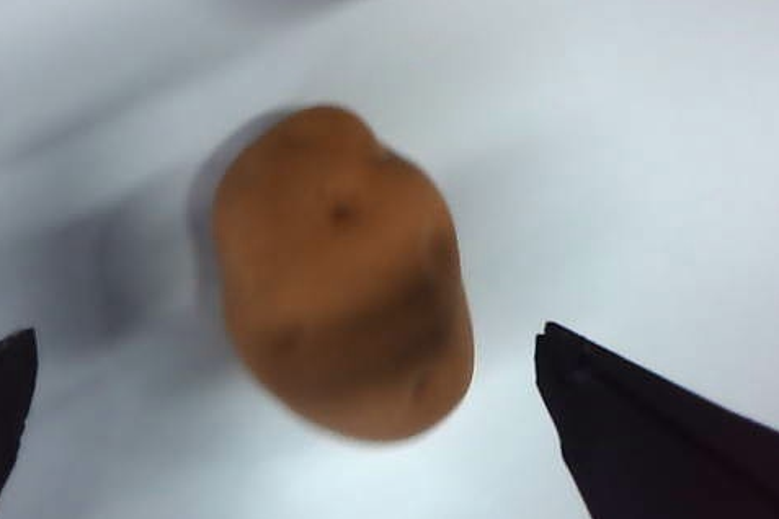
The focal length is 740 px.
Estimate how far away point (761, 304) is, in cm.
25.4
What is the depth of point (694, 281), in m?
0.253
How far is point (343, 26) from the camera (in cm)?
25.2
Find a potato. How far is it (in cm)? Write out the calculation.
Position in the image: (342, 271)
Endpoints: (310, 106), (366, 441)
Size in pixels = √((366 − 310)² + (441 − 106)²) = 340 px
Physical size ≈ 9.4 cm
Distance from the camera = focal length × physical size / size in pixels = 740 × 9.4 / 340 = 20.5 cm
